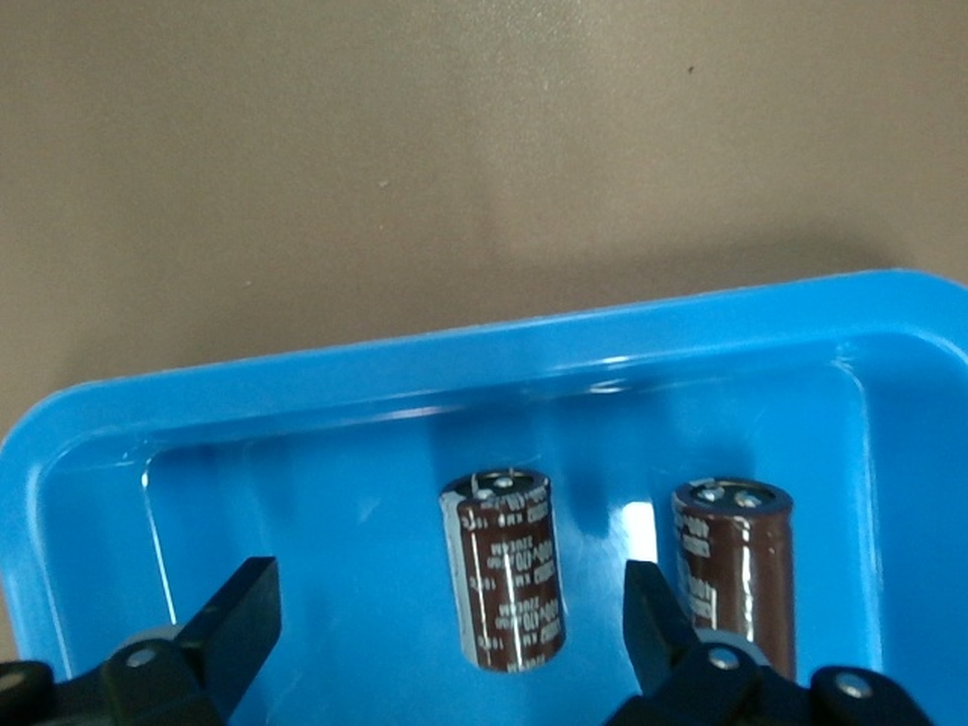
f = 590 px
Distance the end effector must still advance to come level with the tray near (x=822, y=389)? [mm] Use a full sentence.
The fingertips would come level with the tray near (x=822, y=389) after a forward move of 5 millimeters.
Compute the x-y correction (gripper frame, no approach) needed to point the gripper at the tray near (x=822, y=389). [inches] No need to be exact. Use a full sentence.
To center the tray near (x=822, y=389) on the tool axis, the gripper moves 4 inches right and 2 inches up.
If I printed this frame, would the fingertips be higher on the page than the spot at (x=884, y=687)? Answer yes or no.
Yes.
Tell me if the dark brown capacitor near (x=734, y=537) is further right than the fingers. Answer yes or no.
yes
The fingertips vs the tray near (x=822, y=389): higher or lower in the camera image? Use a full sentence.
The fingertips are lower in the camera image.
